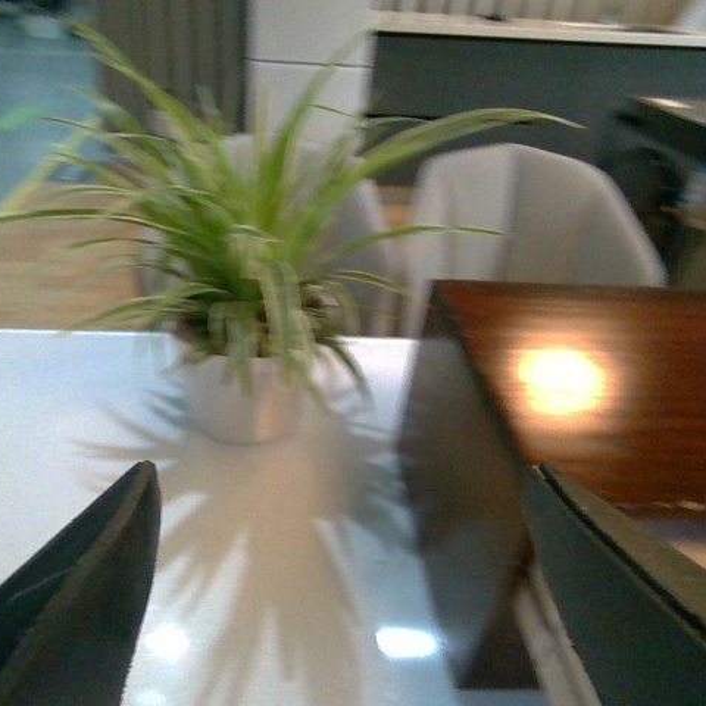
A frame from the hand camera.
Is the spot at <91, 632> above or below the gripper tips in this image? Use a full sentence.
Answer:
The spot at <91, 632> appears below the gripper tips in the image.
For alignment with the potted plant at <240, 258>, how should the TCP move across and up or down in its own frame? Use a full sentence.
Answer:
In the gripper's own frame, pointing the fingers straight at the potted plant at <240, 258> calls for a shift of 4.5cm to the left and 10.8cm down.
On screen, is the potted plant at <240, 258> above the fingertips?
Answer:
Yes.
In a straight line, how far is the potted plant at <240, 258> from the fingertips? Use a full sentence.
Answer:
The potted plant at <240, 258> lies roughly 42.4cm from the fingertips.
